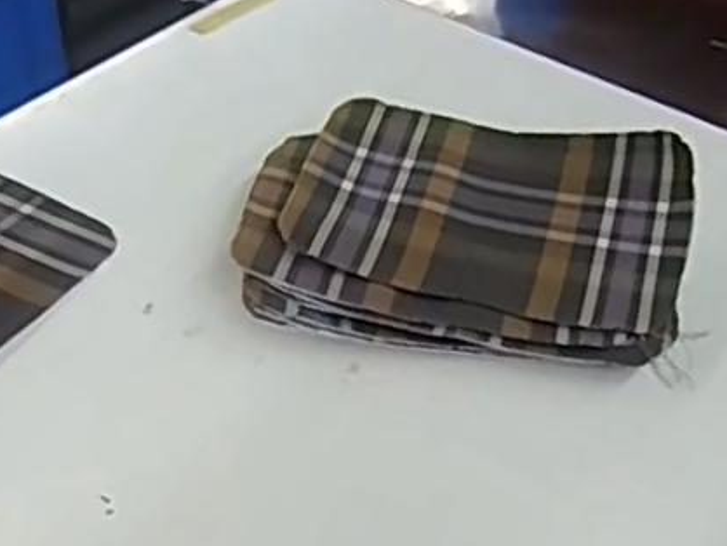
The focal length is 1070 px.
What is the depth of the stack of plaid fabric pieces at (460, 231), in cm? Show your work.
Opposite edges: (242, 211), (687, 261)
Real span: about 22.8 cm
Span in the image = sqrt((687 - 242)^2 + (261 - 211)^2) = 448 px
Depth = focal length * real span / span in the image = 1070 * 22.8 / 448 = 54.5 cm
